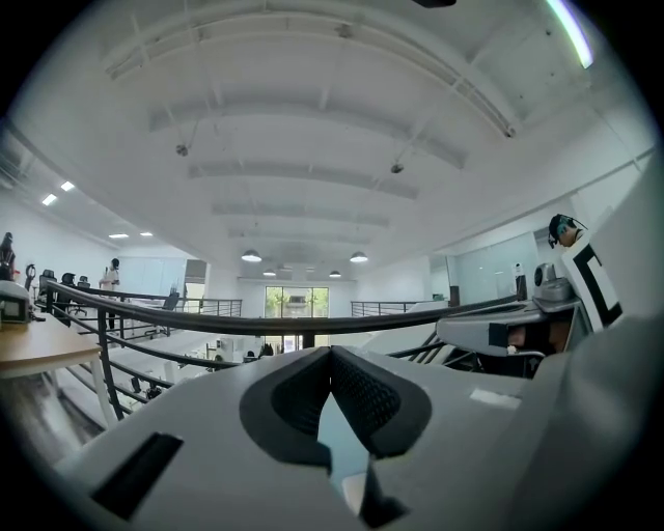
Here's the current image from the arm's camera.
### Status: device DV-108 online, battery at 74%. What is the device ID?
The device ID is DV-108.

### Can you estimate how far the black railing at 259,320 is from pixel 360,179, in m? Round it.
Approximately 4.0 m

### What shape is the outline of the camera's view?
The view is roughly circular, with dark rounded corners.

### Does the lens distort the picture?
Yes, straight lines look bowed, as with a fisheye lens.

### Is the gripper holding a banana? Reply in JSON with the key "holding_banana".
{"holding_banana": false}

